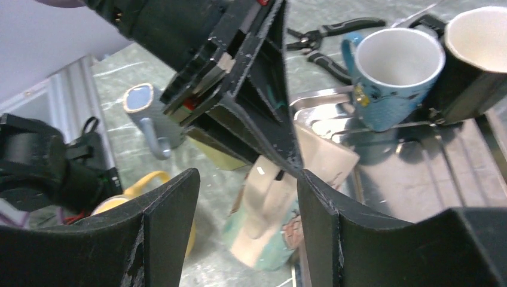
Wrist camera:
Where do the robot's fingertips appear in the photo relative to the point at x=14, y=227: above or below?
Above
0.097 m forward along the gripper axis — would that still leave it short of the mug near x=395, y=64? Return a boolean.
True
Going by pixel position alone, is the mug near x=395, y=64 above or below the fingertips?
Above
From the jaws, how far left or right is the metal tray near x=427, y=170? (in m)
0.21 m right
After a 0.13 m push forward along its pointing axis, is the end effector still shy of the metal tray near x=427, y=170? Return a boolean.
False
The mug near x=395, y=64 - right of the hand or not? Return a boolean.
True
